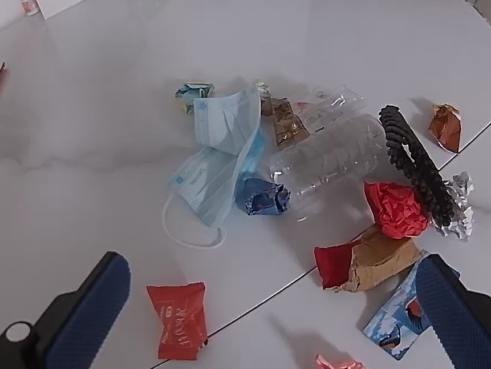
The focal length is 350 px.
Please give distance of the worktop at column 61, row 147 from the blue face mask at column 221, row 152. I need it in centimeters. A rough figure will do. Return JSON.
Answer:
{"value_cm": 23}
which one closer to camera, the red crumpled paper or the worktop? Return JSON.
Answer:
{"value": "red crumpled paper"}
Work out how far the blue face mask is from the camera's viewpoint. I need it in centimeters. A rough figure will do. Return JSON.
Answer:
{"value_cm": 38}
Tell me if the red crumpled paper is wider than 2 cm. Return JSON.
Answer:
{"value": true}
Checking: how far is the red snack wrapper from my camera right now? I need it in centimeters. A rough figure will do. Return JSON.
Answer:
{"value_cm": 28}
